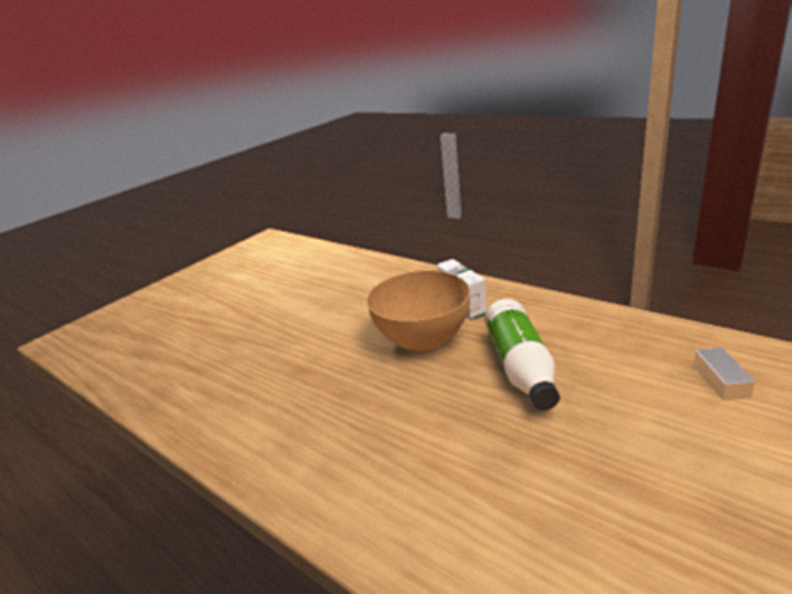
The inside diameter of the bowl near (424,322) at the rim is 13.5cm.
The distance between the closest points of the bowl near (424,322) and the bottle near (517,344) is 2.2cm.
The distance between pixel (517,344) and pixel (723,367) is 21.8cm.
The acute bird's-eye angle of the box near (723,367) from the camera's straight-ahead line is 3 deg.
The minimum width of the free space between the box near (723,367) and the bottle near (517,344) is 16.2cm.
